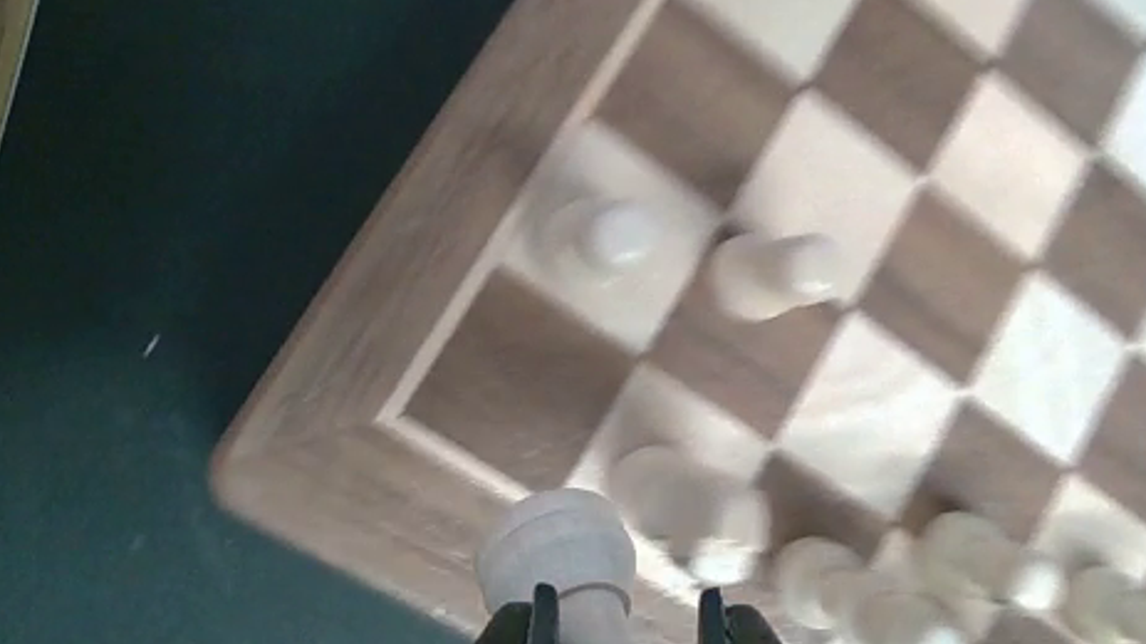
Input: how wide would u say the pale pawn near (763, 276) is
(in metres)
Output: about 0.014m
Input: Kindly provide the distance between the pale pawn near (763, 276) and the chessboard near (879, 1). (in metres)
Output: about 0.063m
